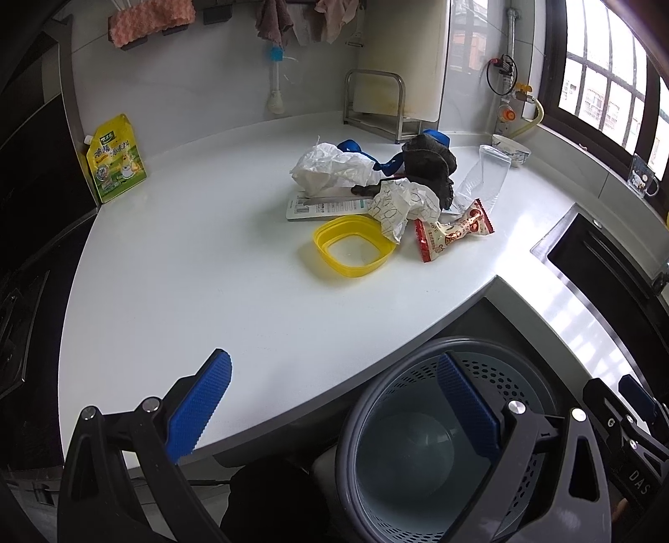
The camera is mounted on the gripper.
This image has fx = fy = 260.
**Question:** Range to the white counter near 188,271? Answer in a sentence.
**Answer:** The range from the camera to the white counter near 188,271 is 23.5 centimetres.

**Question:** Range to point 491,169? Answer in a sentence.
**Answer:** The range from the camera to point 491,169 is 26.4 centimetres.

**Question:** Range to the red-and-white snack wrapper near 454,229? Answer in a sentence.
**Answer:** The range from the camera to the red-and-white snack wrapper near 454,229 is 24.2 centimetres.

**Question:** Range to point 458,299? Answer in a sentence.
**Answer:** The range from the camera to point 458,299 is 21.6 centimetres.

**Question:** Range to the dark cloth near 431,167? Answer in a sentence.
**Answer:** The range from the camera to the dark cloth near 431,167 is 26.2 centimetres.

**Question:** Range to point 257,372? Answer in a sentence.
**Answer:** The range from the camera to point 257,372 is 16.9 centimetres.

